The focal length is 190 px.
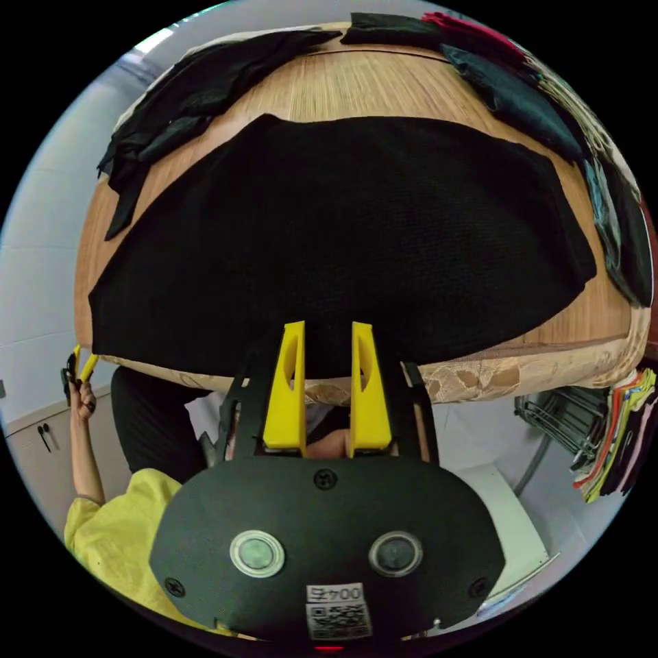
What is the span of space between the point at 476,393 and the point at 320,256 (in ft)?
0.926

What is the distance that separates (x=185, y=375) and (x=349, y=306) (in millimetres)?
314

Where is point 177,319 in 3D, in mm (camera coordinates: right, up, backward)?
(-236, 24, -238)

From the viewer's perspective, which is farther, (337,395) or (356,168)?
(337,395)

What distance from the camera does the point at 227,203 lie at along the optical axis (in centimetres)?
20.8

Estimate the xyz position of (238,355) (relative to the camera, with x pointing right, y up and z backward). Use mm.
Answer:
(-118, -26, -228)

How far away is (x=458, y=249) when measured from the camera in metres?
0.169

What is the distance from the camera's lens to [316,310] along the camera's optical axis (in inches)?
7.96

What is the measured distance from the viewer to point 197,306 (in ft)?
0.749

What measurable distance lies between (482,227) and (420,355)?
0.170m

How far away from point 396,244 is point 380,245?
0.056ft

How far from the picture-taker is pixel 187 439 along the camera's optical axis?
1.357ft

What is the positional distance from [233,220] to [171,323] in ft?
0.609

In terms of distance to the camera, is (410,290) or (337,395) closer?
(410,290)

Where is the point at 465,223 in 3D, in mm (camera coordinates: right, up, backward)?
(154, 127, -163)

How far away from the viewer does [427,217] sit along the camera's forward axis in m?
0.172

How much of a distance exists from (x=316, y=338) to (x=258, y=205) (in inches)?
7.26

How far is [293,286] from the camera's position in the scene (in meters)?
0.204

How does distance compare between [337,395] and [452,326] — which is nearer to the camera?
[452,326]

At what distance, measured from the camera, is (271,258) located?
206 mm

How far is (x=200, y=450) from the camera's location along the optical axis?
17.70 inches
